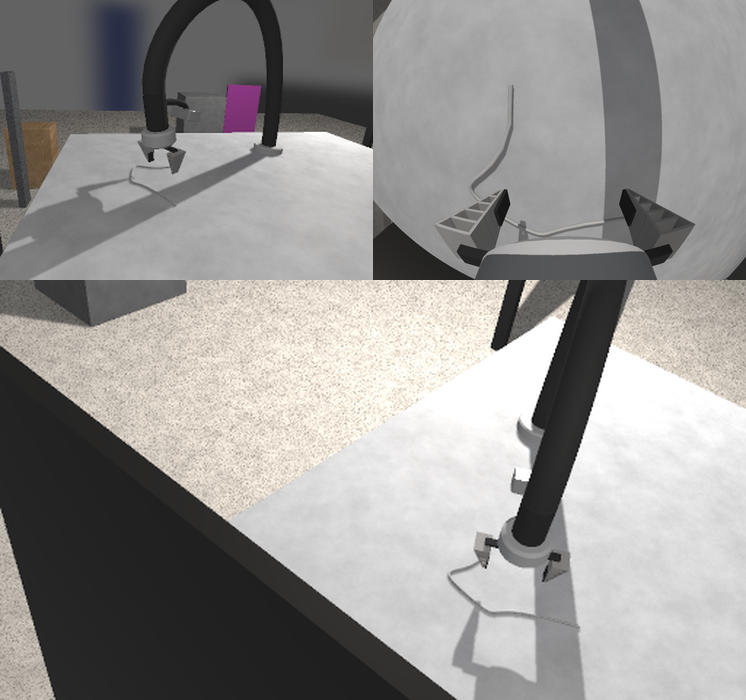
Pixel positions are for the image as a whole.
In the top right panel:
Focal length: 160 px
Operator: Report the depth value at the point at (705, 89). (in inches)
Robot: 4.8 inches.
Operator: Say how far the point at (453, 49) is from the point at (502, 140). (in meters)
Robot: 0.101 meters.
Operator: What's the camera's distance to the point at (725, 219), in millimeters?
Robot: 165 millimeters.
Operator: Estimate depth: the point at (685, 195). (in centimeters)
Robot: 14.6 centimeters.
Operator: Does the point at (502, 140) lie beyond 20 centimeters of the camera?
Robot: No.
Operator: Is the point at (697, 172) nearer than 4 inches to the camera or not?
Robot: No.
